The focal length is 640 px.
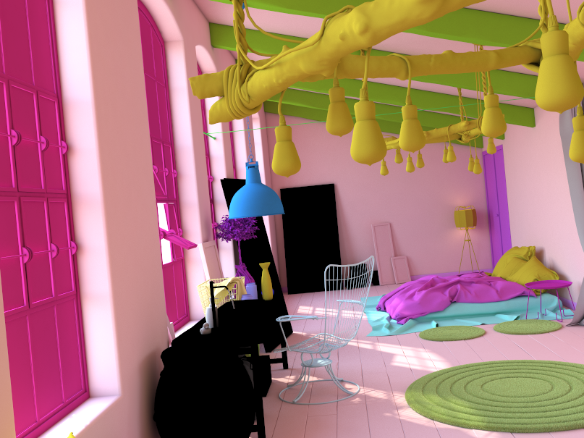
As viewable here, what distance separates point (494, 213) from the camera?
42.0 ft

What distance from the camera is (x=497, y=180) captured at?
12.3 metres

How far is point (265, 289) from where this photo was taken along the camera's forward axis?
21.9 feet

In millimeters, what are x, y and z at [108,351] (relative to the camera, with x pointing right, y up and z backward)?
(-1100, -796, -3924)

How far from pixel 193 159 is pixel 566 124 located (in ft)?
14.3

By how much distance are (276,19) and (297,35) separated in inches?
23.2

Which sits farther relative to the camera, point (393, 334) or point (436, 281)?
point (436, 281)

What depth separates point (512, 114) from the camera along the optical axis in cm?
965

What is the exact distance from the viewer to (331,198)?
13.5 m

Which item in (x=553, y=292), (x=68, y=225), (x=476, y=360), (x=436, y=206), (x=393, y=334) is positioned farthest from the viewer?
(x=436, y=206)

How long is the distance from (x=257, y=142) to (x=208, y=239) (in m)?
6.10

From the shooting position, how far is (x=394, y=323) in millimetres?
9009

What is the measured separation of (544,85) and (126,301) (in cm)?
330

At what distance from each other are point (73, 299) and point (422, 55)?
2560 mm

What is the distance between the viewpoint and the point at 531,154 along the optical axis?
9962 mm

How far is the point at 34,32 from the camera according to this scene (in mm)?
3672

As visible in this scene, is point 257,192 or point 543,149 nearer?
point 257,192

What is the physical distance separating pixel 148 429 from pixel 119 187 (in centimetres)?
163

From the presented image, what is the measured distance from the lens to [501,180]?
12050 millimetres

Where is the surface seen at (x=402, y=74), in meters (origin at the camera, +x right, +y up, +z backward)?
(0.42, 0.54, -2.39)

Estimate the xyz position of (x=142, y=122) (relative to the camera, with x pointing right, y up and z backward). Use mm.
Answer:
(-1110, 719, -4830)

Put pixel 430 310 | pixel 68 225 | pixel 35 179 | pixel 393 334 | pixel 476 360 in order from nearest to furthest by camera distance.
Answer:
pixel 35 179
pixel 68 225
pixel 476 360
pixel 393 334
pixel 430 310

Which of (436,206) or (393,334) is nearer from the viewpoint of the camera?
(393,334)
